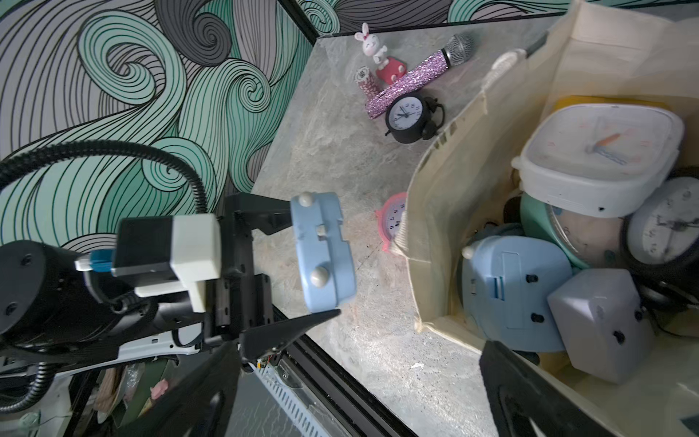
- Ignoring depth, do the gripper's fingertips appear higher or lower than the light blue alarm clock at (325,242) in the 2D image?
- Lower.
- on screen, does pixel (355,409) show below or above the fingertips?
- Below.
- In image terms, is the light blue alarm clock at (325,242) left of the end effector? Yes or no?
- yes
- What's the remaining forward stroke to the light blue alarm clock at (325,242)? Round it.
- 10 centimeters.
